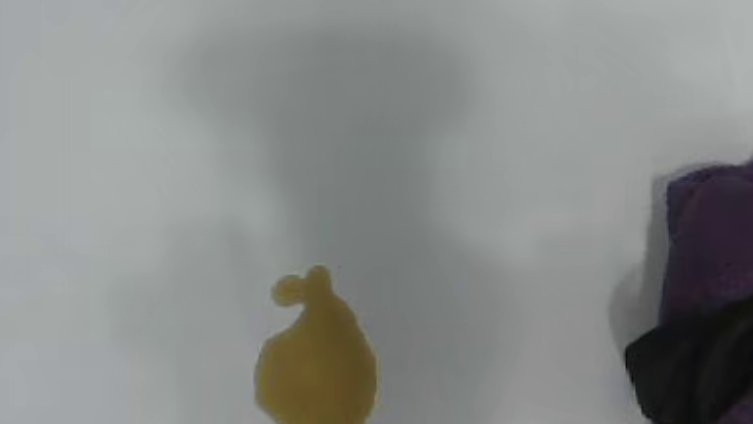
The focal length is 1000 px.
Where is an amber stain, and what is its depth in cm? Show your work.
Pixel: (316, 379)
Edge pixels: (255, 391), (363, 333)
Size in pixels = sqrt((363 - 255)**2 + (391 - 333)**2) = 123 px
Real size ~ 4.2 cm
Distance = focal length * real size / size in pixels = 1000 * 4.2 / 123 = 34.1 cm
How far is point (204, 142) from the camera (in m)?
0.342
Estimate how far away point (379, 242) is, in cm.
31.8
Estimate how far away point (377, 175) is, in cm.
32.0
